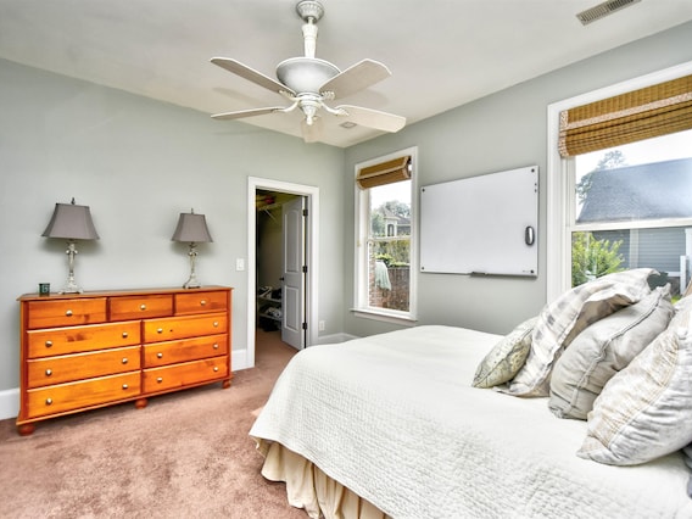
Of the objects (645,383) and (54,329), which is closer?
(645,383)

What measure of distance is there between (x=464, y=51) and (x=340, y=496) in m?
2.80

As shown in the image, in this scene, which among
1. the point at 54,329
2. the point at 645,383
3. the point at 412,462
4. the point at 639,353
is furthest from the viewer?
the point at 54,329

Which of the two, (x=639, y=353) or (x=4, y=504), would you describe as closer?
(x=639, y=353)

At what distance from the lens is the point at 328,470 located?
4.90 feet

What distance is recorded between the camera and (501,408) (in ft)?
3.95

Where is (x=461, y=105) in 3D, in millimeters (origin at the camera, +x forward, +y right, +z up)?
(3317, 1089, 1454)

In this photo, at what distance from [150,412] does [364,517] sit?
2089mm

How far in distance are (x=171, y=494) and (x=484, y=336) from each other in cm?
202

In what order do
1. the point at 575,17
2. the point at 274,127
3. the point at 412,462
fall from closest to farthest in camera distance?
the point at 412,462
the point at 575,17
the point at 274,127

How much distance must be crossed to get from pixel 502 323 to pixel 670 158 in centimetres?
161

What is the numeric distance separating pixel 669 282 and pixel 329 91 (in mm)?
2448

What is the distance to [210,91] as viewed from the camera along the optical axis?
3.14m

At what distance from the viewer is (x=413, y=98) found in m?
3.19

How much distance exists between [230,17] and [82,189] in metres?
1.92

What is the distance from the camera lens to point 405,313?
3.97 m

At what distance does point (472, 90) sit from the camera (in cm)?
304

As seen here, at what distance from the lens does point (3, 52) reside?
2.63 metres

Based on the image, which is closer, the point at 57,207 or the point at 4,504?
the point at 4,504

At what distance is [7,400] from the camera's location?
108 inches

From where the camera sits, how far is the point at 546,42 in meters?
2.34

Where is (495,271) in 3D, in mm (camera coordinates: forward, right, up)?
(3032, 1294, -100)

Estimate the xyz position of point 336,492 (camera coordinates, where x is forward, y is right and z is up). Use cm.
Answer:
(156, -4, -102)
